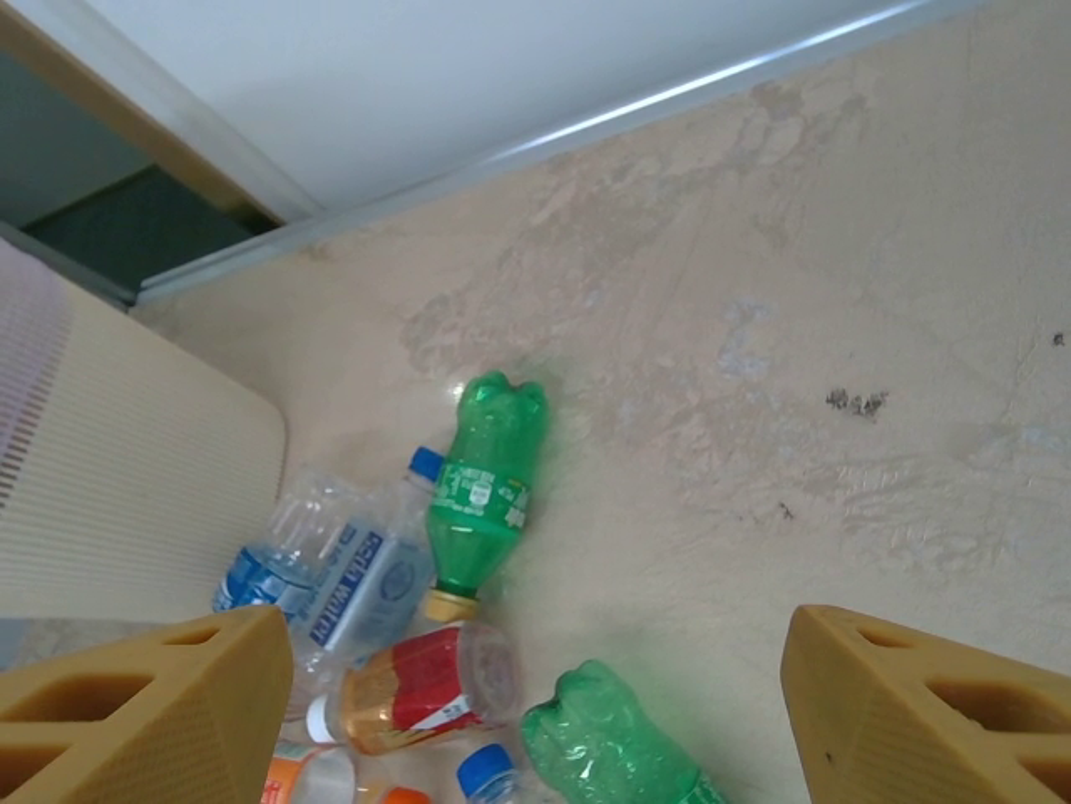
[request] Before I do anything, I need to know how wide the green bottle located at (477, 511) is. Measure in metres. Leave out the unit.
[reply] 0.06
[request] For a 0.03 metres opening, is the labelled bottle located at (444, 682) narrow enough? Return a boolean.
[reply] False
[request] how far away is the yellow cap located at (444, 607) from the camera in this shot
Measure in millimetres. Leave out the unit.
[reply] 395
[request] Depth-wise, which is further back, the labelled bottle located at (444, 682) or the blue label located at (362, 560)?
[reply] blue label
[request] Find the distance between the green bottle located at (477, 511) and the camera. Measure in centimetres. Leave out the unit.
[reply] 40
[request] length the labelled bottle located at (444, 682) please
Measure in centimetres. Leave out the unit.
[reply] 14
